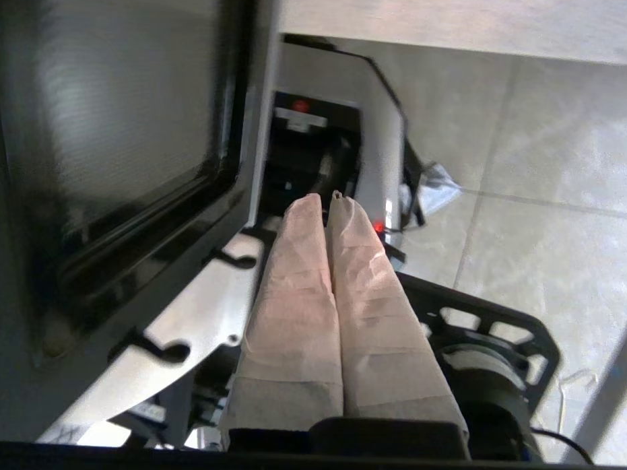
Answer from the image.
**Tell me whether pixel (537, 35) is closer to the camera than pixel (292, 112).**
yes

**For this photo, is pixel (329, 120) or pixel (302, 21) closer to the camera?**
pixel (302, 21)

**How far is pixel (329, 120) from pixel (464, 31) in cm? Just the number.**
61.9

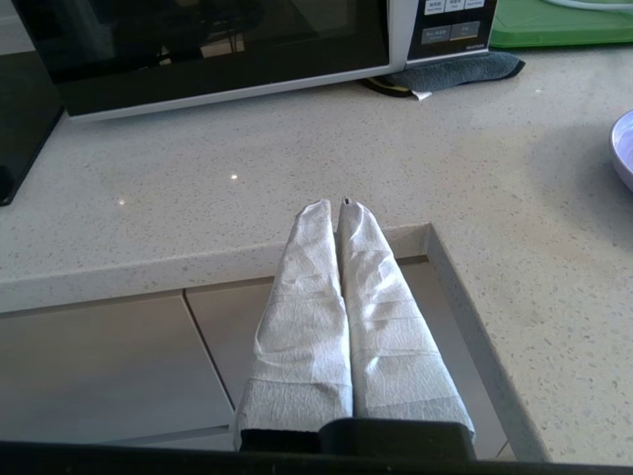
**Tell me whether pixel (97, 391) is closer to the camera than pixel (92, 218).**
no

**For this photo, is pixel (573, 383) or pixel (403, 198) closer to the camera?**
pixel (573, 383)

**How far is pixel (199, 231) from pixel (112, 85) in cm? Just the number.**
21.0

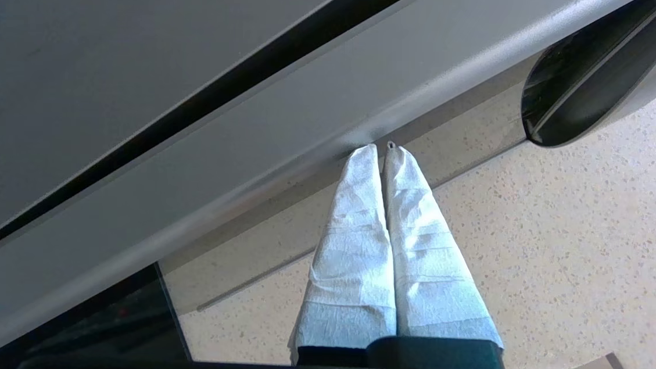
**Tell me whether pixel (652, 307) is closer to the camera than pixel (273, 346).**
yes

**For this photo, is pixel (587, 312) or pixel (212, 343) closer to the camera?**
pixel (587, 312)

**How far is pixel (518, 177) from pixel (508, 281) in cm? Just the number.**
9.8

